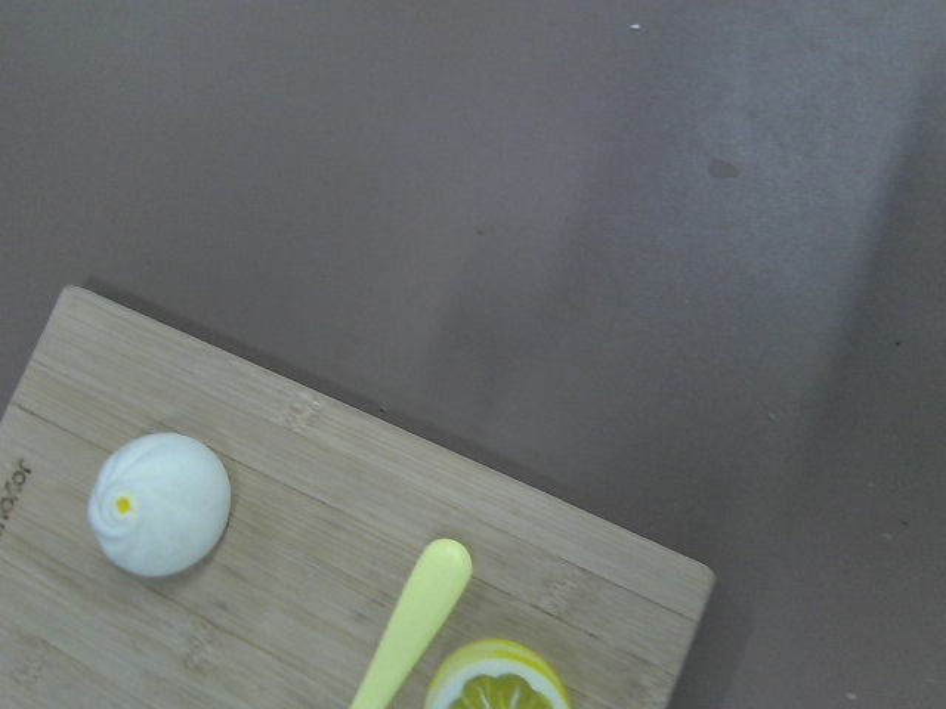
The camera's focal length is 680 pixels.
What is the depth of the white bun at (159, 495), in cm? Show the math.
Real size ≈ 5.9 cm
Edges: (159, 433), (159, 576)
Apparent size = 576 - 433 = 143 px
Depth = focal length · real size / apparent size = 680 · 5.9 / 143 = 28.1 cm
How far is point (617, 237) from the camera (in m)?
0.313
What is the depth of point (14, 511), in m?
0.323
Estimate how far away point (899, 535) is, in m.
0.275
